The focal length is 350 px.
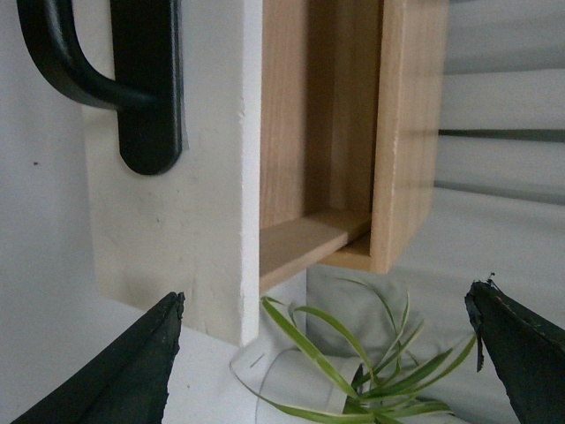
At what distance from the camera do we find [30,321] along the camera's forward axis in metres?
0.23

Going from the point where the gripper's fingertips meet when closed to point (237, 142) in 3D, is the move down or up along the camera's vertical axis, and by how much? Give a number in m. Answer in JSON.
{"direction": "up", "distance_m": 0.043}

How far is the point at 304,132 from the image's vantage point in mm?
272

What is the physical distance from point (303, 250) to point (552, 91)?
14.95 inches

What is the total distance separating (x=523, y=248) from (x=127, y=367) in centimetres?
49.7

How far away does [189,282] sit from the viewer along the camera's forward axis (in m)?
0.12

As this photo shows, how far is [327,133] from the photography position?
312 mm

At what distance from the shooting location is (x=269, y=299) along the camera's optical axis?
0.50m

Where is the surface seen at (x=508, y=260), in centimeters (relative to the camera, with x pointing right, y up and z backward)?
(29.2, -5.7, -45.1)

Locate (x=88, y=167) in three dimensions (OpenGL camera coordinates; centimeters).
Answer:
(-7.4, 1.9, -13.2)

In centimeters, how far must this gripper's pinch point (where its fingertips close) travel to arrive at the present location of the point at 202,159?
5.1

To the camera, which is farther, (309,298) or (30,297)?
(309,298)

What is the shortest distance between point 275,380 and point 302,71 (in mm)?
428

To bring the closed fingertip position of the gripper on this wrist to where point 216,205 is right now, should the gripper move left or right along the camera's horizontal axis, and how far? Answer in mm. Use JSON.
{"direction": "left", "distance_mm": 27}

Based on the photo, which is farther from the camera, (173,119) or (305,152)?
(305,152)

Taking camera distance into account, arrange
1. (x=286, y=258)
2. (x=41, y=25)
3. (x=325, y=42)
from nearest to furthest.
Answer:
(x=41, y=25)
(x=286, y=258)
(x=325, y=42)

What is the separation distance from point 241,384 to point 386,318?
0.785 feet

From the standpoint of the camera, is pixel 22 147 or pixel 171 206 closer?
pixel 171 206

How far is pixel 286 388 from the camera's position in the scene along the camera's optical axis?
0.49 metres

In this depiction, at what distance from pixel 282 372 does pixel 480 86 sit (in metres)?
0.47

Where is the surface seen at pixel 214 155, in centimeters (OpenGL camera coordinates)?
(-2.0, 1.8, -10.2)

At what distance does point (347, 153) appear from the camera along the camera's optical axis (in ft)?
1.05

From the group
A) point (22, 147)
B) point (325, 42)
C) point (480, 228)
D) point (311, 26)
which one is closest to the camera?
point (22, 147)

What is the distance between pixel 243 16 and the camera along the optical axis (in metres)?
0.09

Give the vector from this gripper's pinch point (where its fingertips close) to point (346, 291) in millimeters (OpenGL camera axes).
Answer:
(97, -101, -478)

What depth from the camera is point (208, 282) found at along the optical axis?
0.11m

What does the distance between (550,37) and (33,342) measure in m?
0.57
